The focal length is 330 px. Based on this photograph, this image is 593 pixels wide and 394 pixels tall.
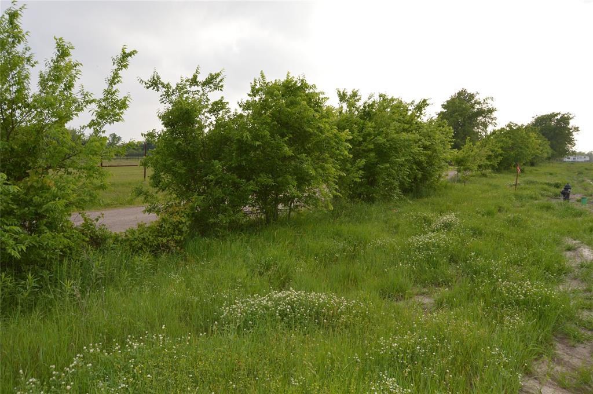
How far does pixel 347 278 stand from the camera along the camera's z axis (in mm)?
5430

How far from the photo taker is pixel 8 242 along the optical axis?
3.68m

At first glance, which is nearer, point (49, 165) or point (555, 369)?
point (555, 369)

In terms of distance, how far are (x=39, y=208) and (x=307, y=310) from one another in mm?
3710

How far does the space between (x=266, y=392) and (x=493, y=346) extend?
8.04 ft

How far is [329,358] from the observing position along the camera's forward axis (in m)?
3.13

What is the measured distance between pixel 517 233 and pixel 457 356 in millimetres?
6124

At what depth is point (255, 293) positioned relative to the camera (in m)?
4.64

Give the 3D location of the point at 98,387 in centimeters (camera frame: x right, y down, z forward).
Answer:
(-153, 147, 253)

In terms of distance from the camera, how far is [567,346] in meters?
3.81

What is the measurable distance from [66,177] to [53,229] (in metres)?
0.75

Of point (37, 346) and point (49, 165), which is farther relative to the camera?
point (49, 165)

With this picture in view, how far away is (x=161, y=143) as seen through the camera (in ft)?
23.6

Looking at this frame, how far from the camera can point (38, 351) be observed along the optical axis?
3.06 metres

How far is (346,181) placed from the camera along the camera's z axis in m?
11.2

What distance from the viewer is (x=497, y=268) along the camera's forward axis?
18.3ft

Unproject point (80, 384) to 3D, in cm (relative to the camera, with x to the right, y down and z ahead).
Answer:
(-171, 148, 260)

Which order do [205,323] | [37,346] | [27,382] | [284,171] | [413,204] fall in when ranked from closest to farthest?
1. [27,382]
2. [37,346]
3. [205,323]
4. [284,171]
5. [413,204]

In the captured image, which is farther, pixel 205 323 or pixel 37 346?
pixel 205 323

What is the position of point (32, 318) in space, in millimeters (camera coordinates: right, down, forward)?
(-2961, 1368, 3682)

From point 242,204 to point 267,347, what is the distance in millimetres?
4828

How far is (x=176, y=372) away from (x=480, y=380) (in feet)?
8.95

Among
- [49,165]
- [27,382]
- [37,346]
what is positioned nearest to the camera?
[27,382]
